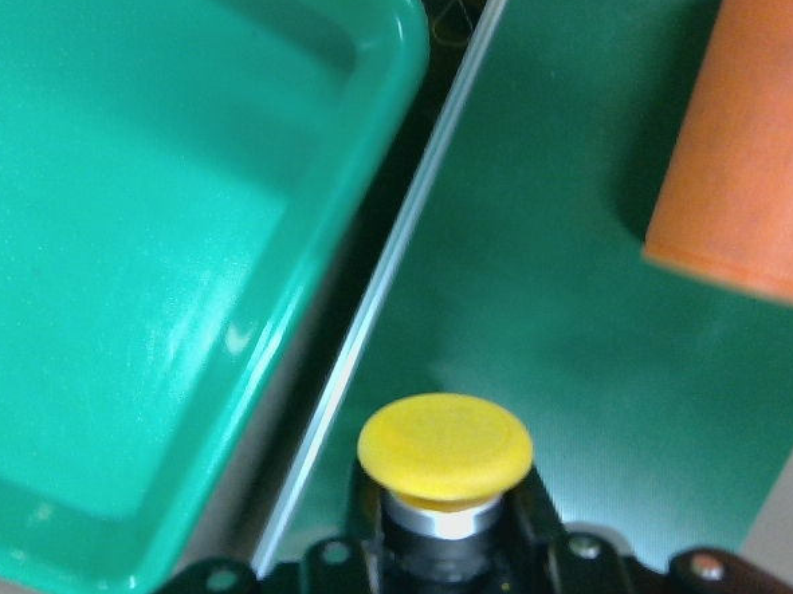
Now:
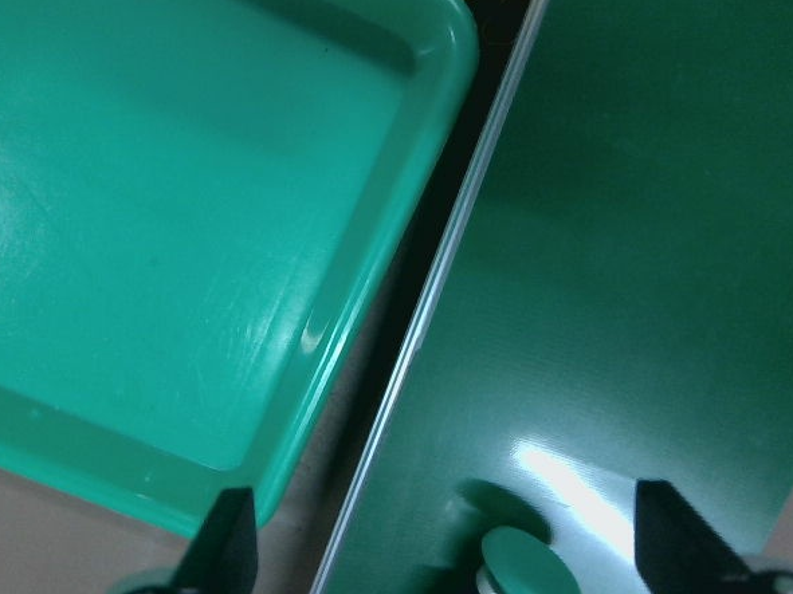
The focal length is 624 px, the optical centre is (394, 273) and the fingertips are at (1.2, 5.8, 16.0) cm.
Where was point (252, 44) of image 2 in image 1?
[168, 21]
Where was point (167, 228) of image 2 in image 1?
[54, 232]
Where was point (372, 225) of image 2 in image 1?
[299, 242]
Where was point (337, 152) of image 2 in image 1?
[262, 153]
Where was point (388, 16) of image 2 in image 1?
[328, 1]
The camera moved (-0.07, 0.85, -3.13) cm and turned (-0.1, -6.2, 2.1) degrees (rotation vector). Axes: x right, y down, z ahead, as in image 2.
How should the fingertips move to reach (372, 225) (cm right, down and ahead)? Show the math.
Same point in image 1: (299, 242)
Lens distortion: small
Without the rotation = (299, 242) rotated by (0.1, 6.2, -2.1) degrees = (366, 243)
Shift in y = 243 - 225 = 18 px
Pixels from centre = 243 - 273 = -30 px
Depth = (focal length · move down - pixels from centre · move ahead) / shift = (624 · 0.85 - (-30) · (-3.13)) / 18 = (530.4 - 93.9) / 18 = 436.5 / 18 = 24.2 cm
Right of the camera = (x - centre x) · depth / focal length = (372 - 394) · 24.2 / 624 = -0.9 cm
Down from the camera = (y - centre y) · depth / focal length = (225 - 273) · 24.2 / 624 = -1.9 cm
From the fingertips = (right, down, depth) - fingertips = (-0.9, -1.9, 24.2) - (1.2, 5.8, 16.0) = (-2.1, -7.7, 8.2) cm
Would closing now pinch that exact spot? no
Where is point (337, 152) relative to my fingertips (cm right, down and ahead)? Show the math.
Same point in image 1: (262, 153)
Lens distortion: small
Without the rotation = (262, 153) rotated by (0.1, 6.2, -2.1) degrees = (327, 158)
Shift in x = 327 - 337 = -10 px
Pixels from centre = 327 - 394 = -67 px
Depth = (focal length · move right - pixels from centre · move ahead) / shift = (624 · (-0.07) - (-67) · (-3.13)) / (-10) = (-43.68 - 209.71) / (-10) = -253.39 / (-10) = 25.3 cm
Right of the camera = (x - centre x) · depth / focal length = (337 - 394) · 25.3 / 624 = -2.3 cm
Down from the camera = (y - centre y) · depth / focal length = (152 - 273) · 25.3 / 624 = -4.9 cm
From the fingertips = (right, down, depth) - fingertips = (-2.3, -4.9, 25.3) - (1.2, 5.8, 16.0) = (-3.5, -10.7, 9.3) cm
Would closing now pinch that exact spot? no
